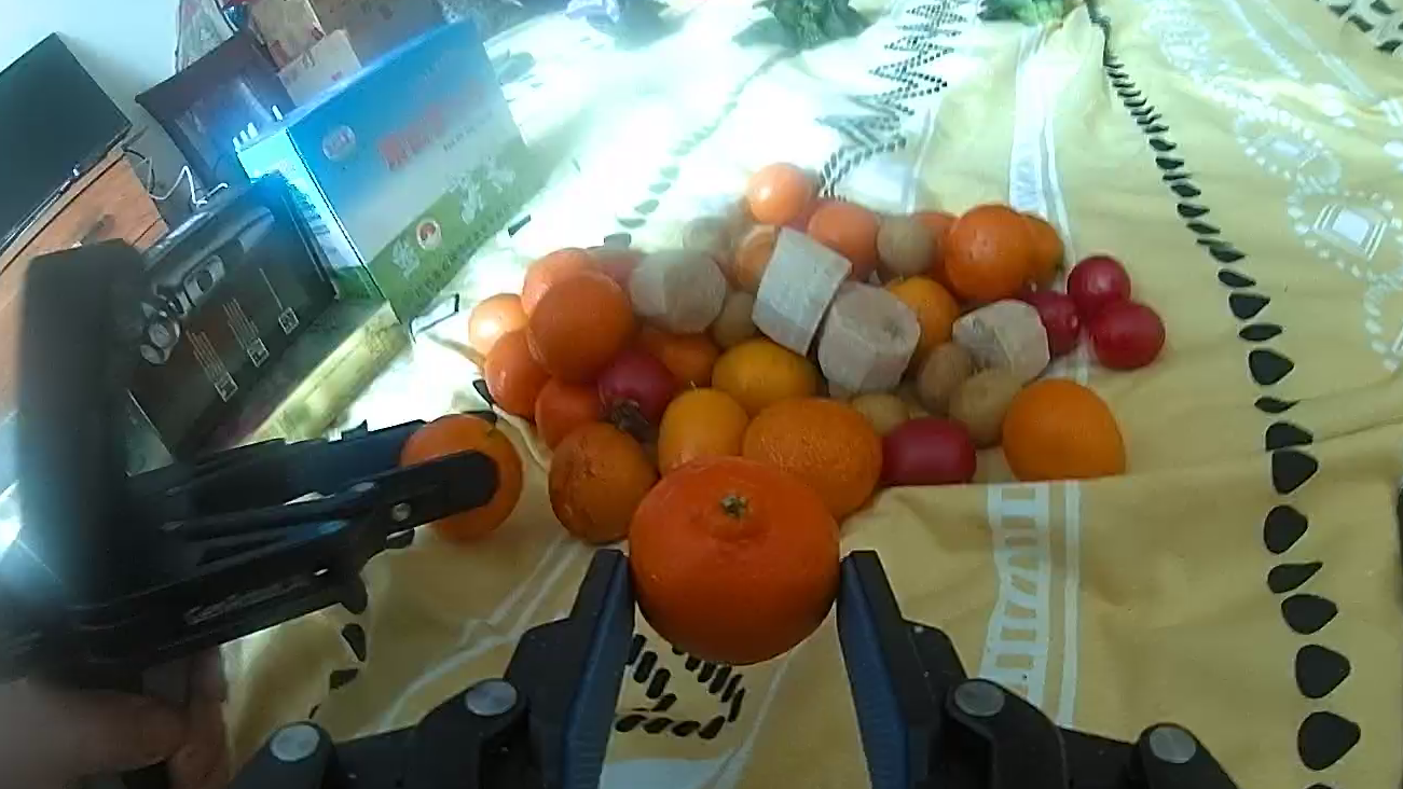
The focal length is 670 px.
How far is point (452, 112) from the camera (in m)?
0.390
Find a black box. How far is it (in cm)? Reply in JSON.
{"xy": [235, 281], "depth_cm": 29.4}
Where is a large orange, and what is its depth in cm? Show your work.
Position in the image: (732, 544)
Endpoints: (630, 561), (838, 561)
Size in the image = 838 - 630 = 208 px
Actual size ≈ 3.7 cm
Depth = focal length · actual size / size in the image = 670 · 3.7 / 208 = 11.9 cm
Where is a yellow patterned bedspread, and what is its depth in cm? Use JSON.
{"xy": [1199, 578], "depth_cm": 14.8}
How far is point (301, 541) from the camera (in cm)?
12.7
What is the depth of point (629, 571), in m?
0.116
